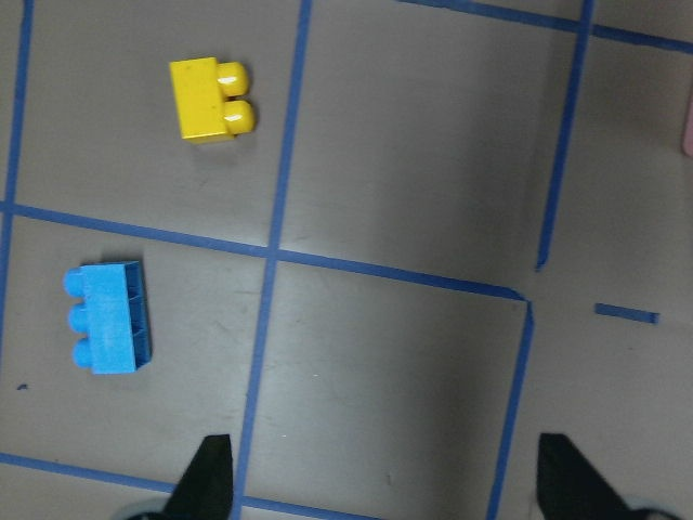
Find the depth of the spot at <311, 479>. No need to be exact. 0.48 m
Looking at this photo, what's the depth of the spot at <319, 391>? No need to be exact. 0.47 m
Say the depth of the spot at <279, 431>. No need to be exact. 0.47 m
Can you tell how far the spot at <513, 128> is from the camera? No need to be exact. 0.44 m
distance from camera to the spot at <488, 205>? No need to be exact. 0.45 m
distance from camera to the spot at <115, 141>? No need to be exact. 0.45 m
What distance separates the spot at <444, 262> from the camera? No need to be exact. 0.46 m
